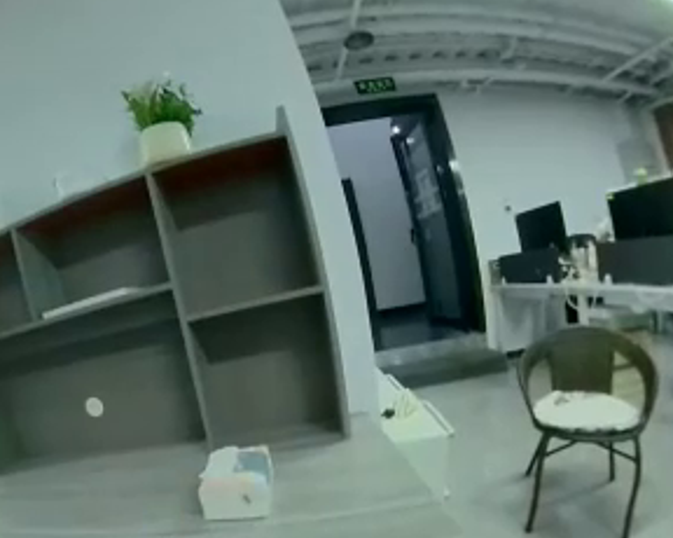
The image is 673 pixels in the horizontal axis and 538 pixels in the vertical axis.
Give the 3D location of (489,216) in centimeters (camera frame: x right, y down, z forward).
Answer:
(145.4, -53.2, 365.7)

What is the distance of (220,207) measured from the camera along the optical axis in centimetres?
70.9

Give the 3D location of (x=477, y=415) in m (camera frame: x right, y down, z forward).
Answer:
(0.984, 0.886, 2.318)

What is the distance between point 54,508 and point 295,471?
1.370 feet

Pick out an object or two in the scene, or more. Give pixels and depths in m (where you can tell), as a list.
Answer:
- chair (585, 412)
- tissue box (237, 480): 0.365 m

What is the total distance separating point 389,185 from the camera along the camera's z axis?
414.8 centimetres

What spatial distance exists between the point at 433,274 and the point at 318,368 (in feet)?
11.379

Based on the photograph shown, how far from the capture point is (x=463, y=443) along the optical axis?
1925 millimetres

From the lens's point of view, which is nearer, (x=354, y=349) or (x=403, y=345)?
(x=354, y=349)

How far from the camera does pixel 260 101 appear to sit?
2.472 ft

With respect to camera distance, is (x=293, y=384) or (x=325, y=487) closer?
(x=325, y=487)

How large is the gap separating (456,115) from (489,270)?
57.98 inches

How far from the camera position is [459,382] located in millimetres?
3065

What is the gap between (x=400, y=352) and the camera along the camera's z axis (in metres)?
3.332

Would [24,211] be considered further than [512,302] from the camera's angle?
No

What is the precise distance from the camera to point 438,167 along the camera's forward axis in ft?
12.163

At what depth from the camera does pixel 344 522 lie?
35.0 centimetres

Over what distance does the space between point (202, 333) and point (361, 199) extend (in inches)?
140.47
